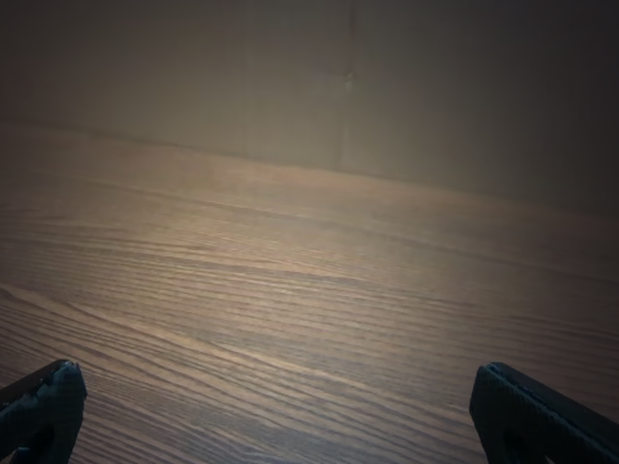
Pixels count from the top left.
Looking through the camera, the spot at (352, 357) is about 12.9 in away.
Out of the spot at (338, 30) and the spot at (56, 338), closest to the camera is the spot at (56, 338).
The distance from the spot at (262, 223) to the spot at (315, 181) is 5.6 in.
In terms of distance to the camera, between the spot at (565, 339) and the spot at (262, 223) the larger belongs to the spot at (262, 223).
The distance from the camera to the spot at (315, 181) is 23.7 in.
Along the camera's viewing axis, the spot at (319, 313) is 14.5 in out.
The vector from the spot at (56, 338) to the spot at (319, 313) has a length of 8.5 in.
